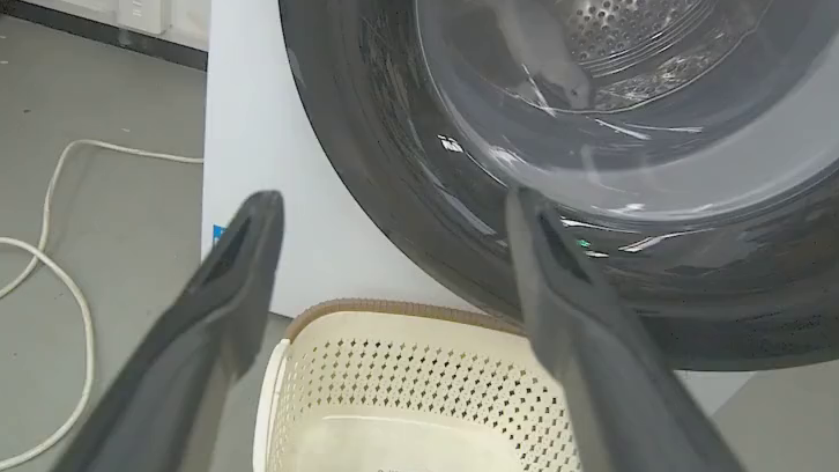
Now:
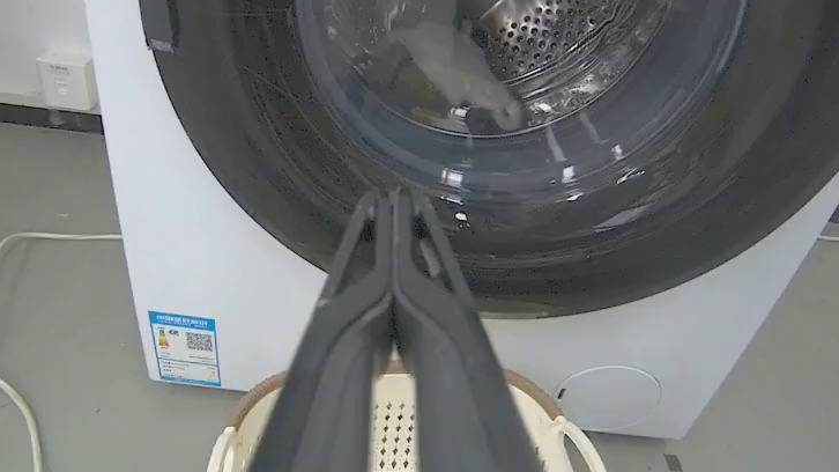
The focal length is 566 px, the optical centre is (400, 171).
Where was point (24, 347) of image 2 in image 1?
[84, 244]
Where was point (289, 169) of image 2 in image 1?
[380, 107]
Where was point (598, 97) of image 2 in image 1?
[675, 90]
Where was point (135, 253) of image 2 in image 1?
[213, 168]
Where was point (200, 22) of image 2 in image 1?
out of view
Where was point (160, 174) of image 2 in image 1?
[253, 94]
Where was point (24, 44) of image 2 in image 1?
out of view
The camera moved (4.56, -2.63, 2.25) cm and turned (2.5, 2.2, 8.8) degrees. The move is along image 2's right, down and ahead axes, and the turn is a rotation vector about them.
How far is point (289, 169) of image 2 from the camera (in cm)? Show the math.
Match in image 1: (380, 107)
Lens distortion: small
Without the rotation = (380, 107) rotated by (-2.5, -2.2, -8.8) degrees = (351, 137)
Shift in x = 351 - 289 = 62 px
Pixels from centre = 351 - 400 = -49 px
Depth = (focal length · move right - pixels from centre · move ahead) / shift = (566 · 4.56 - (-49) · 2.25) / 62 = (2580.96 - (-110.25)) / 62 = 2691.21 / 62 = 43.4 cm
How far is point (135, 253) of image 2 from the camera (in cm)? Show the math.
Match in image 1: (213, 168)
Lens distortion: small
Without the rotation = (213, 168) rotated by (-2.5, -2.2, -8.8) degrees = (192, 224)
Shift in x = 192 - 135 = 57 px
Pixels from centre = 192 - 400 = -208 px
Depth = (focal length · move right - pixels from centre · move ahead) / shift = (566 · 4.56 - (-208) · 2.25) / 57 = (2580.96 - (-468)) / 57 = 3048.96 / 57 = 53.5 cm
